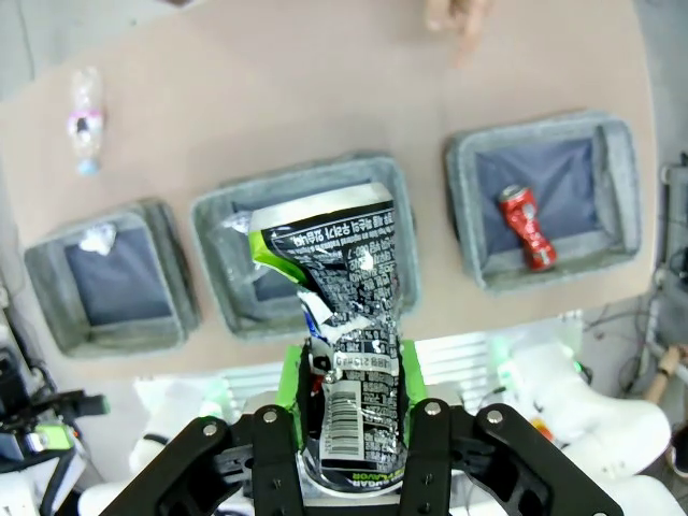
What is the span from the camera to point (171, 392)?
2.679 ft

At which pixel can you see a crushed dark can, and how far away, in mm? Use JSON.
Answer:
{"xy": [342, 296], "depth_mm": 122}

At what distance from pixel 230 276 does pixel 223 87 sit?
0.928 ft

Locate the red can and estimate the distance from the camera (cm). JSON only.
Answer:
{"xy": [527, 228], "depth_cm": 52.1}

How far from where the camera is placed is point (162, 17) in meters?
0.47

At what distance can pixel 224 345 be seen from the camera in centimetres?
64.4

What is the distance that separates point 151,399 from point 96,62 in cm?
75.4

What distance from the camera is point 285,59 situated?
49.8cm

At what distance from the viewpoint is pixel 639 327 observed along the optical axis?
1.58m

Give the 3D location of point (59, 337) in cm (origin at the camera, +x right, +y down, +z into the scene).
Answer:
(-51.5, 12.3, 57.6)

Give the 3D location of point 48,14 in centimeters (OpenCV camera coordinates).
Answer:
(-136.8, -118.6, 115.1)

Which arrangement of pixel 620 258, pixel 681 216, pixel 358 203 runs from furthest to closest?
pixel 681 216
pixel 620 258
pixel 358 203

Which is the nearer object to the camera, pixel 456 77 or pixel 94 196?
pixel 456 77

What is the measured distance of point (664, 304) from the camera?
1.54 meters

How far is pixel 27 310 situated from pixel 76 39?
1.38 m

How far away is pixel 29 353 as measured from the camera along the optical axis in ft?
5.51

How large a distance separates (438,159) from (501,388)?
0.53 metres

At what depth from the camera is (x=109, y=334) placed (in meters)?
0.63

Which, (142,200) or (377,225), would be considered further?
(142,200)
